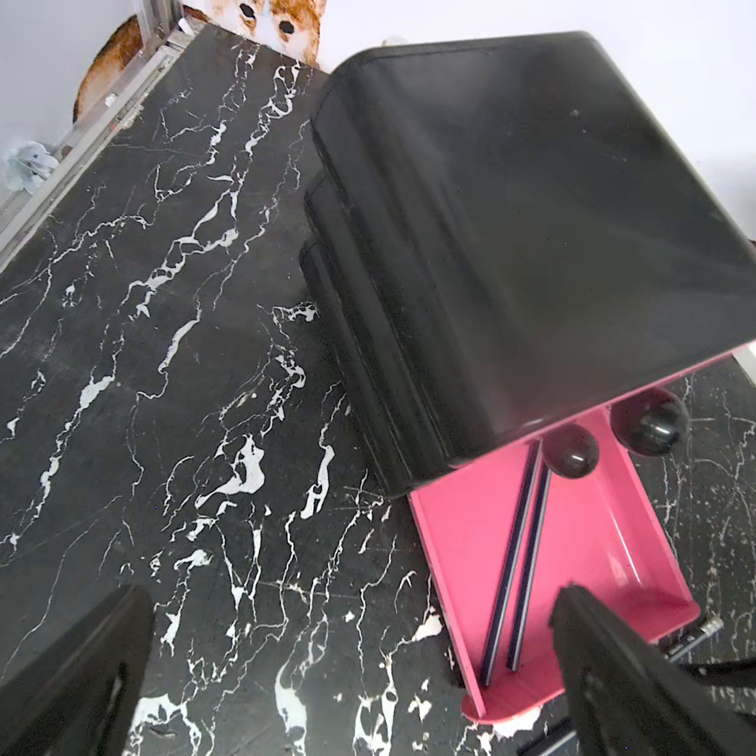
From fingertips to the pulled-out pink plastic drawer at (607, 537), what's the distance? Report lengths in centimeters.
30.5 centimeters

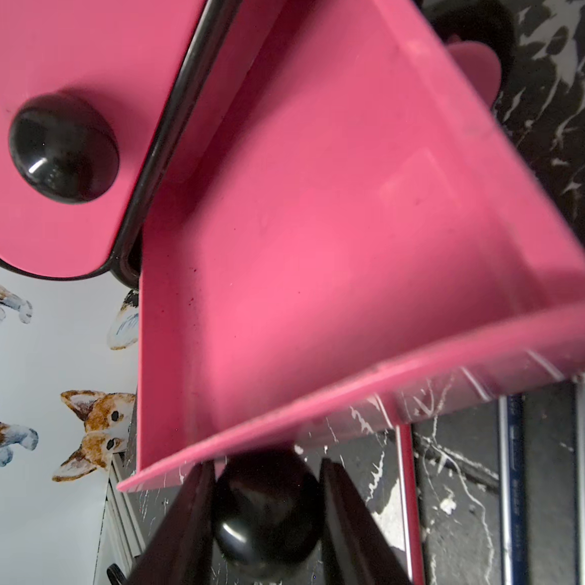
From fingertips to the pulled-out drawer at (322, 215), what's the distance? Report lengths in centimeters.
7.9 centimeters

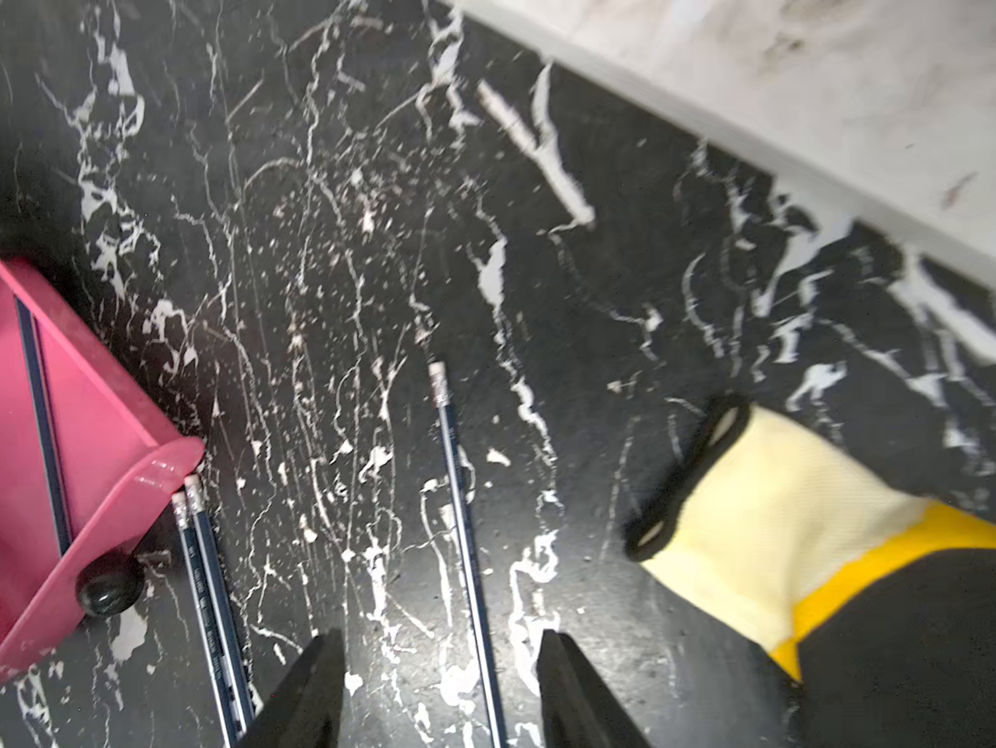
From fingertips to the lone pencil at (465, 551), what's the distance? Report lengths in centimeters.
11.6 centimeters

